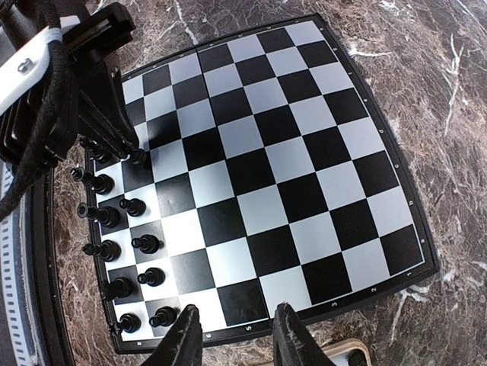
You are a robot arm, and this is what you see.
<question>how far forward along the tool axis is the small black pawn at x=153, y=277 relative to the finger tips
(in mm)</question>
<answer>74 mm.</answer>
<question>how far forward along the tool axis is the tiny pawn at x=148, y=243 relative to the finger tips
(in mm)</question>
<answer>92 mm.</answer>
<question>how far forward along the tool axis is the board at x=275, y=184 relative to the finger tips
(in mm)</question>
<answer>115 mm.</answer>
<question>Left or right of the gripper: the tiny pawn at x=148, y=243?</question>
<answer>Left.</answer>
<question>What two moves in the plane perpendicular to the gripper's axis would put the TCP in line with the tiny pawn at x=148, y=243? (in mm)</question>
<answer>70 mm to the left; 39 mm down.</answer>
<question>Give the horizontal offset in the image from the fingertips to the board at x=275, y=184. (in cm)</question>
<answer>2.8 cm to the right.</answer>
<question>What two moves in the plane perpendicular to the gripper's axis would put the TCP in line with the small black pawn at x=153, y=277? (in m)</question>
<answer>0.065 m to the left; 0.059 m down.</answer>
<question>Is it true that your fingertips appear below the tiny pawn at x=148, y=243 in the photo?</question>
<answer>Yes.</answer>
